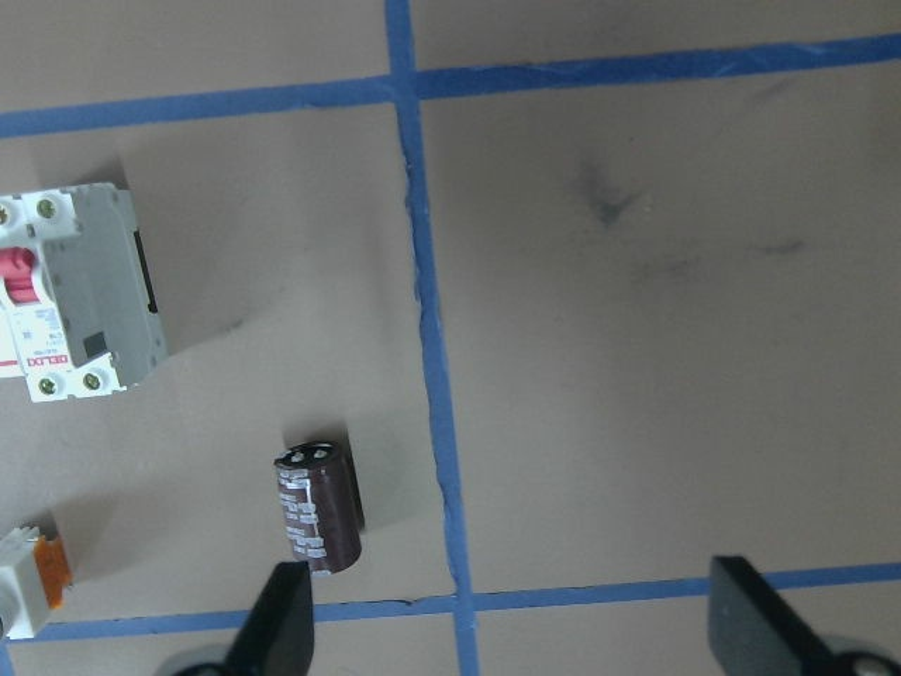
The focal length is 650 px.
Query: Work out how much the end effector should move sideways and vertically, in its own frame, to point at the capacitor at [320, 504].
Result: You'd move 6.9 centimetres left and 2.4 centimetres down.
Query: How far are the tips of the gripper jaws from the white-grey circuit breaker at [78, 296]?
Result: Estimated at 17.5 centimetres.
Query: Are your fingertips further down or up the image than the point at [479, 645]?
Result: The fingertips are further up in the image.
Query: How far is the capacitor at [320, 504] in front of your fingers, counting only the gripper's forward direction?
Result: 11.2 centimetres more.
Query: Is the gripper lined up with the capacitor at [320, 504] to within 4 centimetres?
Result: No.
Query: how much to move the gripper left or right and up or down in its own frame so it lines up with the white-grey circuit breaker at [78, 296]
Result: Go 14.4 centimetres left and 6.5 centimetres up.
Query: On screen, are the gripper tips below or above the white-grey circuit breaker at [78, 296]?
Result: In the photo, the gripper tips are below the white-grey circuit breaker at [78, 296].
